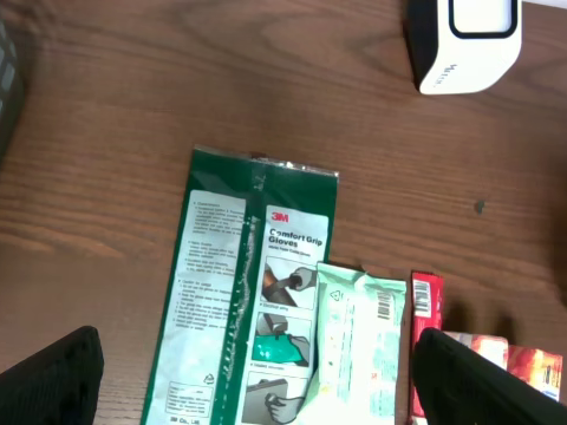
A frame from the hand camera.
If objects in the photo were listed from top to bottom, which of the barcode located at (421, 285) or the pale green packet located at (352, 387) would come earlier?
the barcode
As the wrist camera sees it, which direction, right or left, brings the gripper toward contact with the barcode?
right
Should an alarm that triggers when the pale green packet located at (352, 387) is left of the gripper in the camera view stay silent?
yes
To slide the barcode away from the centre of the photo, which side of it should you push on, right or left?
left
